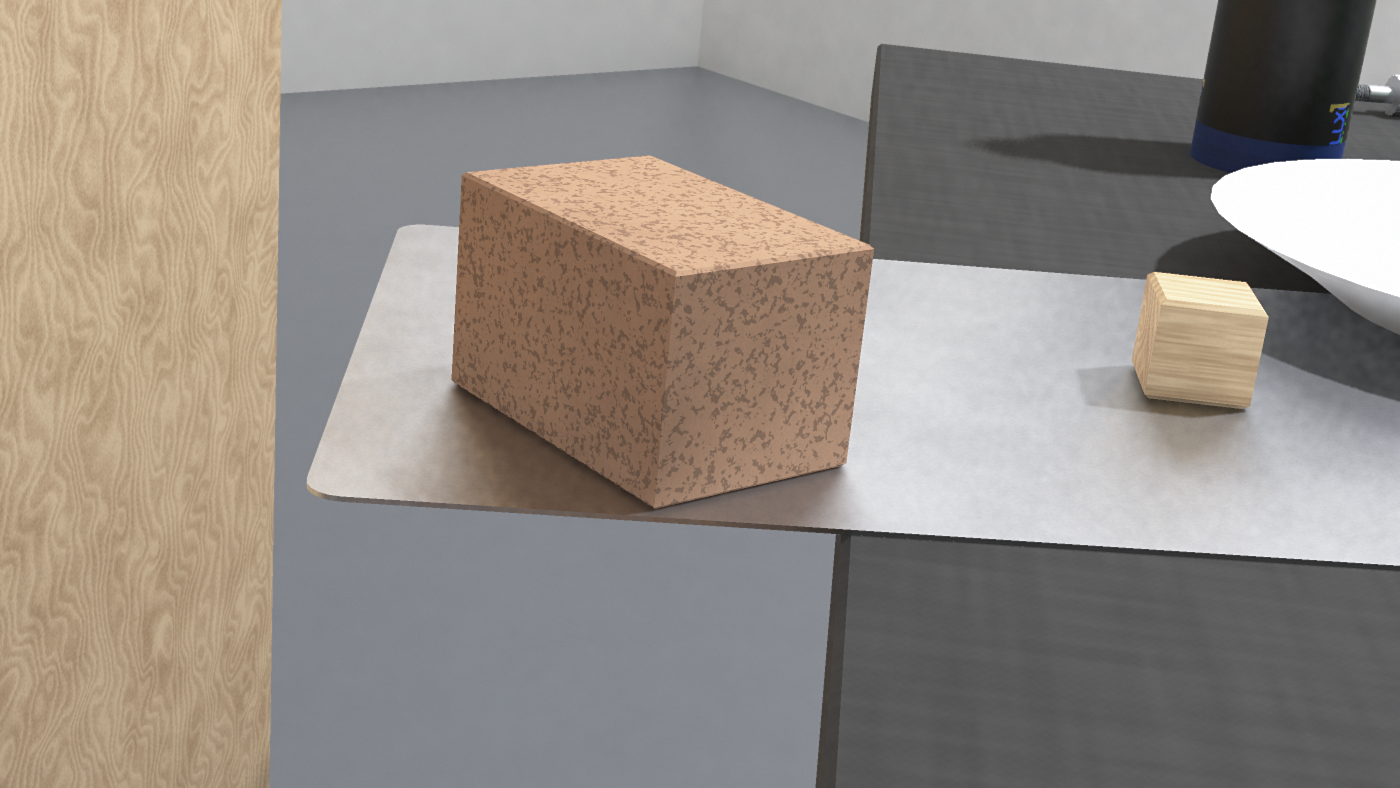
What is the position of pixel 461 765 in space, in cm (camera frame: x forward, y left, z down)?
(161.6, 20.1, 31.4)

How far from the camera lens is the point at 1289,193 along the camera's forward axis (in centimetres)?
64.2

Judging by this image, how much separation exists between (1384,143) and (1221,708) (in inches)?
22.01

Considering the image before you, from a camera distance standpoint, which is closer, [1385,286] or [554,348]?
[554,348]

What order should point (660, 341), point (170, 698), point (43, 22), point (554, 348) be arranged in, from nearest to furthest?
1. point (660, 341)
2. point (554, 348)
3. point (43, 22)
4. point (170, 698)

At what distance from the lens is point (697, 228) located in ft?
1.337

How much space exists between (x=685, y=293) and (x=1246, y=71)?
42.8 centimetres

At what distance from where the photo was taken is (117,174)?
79.2 cm

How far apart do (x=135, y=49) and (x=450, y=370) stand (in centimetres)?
40.2

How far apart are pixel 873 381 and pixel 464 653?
136.5cm

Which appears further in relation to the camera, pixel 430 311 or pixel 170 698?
pixel 170 698

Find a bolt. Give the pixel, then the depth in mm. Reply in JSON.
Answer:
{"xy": [1383, 95], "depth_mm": 888}

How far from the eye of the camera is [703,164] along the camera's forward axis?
368.0cm

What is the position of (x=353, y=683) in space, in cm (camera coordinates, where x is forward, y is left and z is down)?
(172.6, 31.3, 26.1)

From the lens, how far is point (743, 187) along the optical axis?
3.542 m

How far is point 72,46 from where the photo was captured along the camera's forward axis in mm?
731

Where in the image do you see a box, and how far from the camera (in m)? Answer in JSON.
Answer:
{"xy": [659, 324], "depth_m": 0.383}

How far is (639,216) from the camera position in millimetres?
412

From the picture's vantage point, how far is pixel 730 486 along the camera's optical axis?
40.5 centimetres
